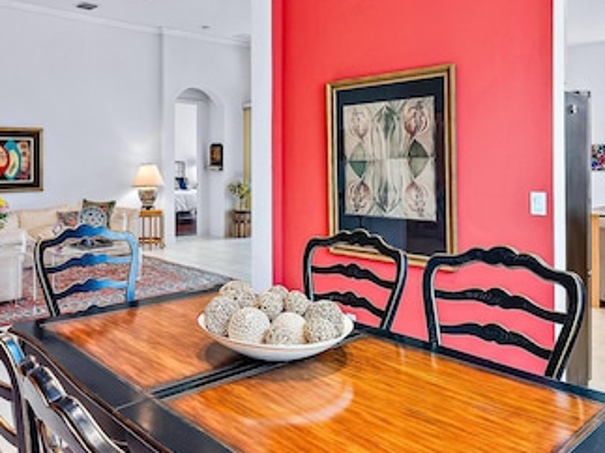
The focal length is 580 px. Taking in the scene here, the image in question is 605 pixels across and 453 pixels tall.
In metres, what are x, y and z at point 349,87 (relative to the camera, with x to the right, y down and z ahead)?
(0.27, -0.83, 3.43)

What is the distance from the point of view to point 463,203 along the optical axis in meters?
3.11

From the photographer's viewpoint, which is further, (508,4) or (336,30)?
(336,30)

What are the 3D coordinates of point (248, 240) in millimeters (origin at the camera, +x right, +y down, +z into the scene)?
(-936, 213, 9681)

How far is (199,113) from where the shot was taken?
10.4 meters

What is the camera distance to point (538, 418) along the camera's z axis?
135cm

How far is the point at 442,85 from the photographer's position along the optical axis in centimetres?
306

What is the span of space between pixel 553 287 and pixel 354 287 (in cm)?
107

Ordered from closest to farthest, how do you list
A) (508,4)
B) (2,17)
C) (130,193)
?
1. (508,4)
2. (2,17)
3. (130,193)

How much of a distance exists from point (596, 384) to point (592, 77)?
19.6ft

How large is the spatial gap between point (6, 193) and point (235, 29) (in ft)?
13.3

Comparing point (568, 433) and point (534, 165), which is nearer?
point (568, 433)

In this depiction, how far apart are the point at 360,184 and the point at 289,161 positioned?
0.59 m

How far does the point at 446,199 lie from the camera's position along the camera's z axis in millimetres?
3141

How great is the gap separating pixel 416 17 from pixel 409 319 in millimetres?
1637

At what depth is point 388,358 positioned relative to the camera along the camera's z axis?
5.57 ft

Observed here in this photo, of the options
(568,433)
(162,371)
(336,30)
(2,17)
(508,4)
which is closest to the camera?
(568,433)

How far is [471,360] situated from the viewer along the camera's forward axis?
1.70 meters

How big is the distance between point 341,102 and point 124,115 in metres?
5.58

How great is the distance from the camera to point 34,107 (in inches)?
284

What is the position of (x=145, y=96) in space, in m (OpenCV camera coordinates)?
(-2.39, -1.98, 8.41)

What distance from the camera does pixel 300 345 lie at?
1.55 meters

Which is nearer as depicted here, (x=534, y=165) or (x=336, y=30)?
(x=534, y=165)
